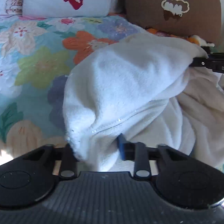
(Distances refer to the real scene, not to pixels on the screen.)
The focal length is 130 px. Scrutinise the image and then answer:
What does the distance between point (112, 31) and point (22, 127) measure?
0.372m

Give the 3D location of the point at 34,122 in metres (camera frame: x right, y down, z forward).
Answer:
(-0.113, 0.016, 0.164)

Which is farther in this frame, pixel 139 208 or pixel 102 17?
pixel 102 17

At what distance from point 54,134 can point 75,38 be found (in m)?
0.254

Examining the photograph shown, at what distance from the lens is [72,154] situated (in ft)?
0.256

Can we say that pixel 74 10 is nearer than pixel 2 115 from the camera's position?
No

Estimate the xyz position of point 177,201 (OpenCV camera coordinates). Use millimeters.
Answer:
(29, 39, 41)

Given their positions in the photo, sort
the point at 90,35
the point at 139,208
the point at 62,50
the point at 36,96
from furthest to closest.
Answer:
the point at 90,35, the point at 62,50, the point at 36,96, the point at 139,208

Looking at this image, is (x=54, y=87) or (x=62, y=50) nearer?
(x=54, y=87)

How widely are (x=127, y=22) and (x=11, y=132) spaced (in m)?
0.520

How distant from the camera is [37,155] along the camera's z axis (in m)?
0.075

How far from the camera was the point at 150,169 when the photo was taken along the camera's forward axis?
0.216ft

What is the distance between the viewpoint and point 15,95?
0.173 meters

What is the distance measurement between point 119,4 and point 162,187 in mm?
631

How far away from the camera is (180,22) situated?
42.2cm

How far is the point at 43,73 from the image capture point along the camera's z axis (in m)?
0.211

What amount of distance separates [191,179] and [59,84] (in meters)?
0.222

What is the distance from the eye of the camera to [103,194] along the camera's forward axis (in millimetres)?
48

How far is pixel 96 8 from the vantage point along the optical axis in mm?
357

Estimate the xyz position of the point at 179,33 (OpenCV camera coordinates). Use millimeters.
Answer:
(334, -369, 471)

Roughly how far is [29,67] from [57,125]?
0.140 meters

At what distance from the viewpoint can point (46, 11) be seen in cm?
29.3

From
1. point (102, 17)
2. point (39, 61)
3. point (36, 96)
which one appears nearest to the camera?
point (36, 96)
